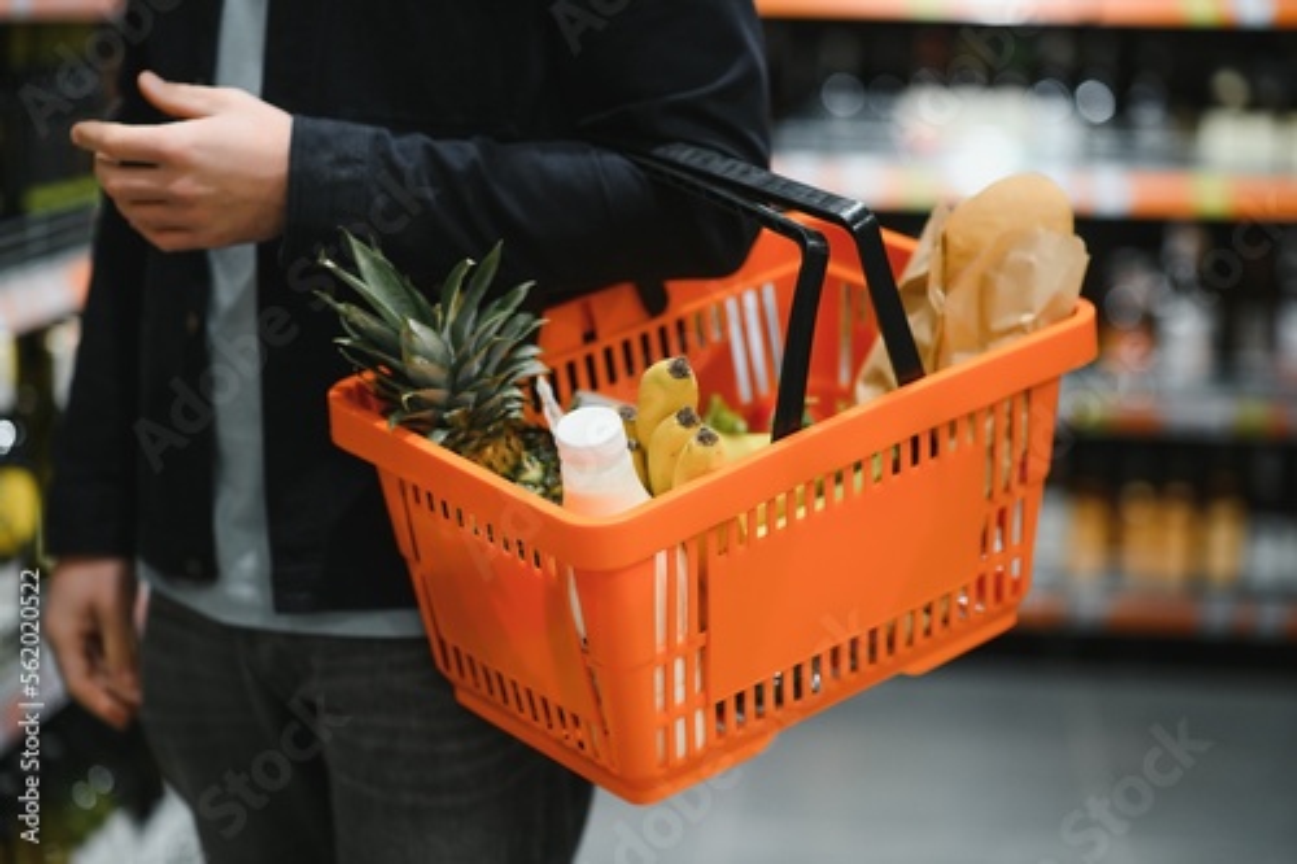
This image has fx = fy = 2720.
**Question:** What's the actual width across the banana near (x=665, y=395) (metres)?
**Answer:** 0.04

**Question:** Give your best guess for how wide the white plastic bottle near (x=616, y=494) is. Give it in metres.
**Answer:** 0.07

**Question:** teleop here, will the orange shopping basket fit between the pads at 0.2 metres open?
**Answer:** No.

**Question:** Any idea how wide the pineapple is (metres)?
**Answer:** 0.13

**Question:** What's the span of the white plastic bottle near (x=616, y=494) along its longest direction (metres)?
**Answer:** 0.22

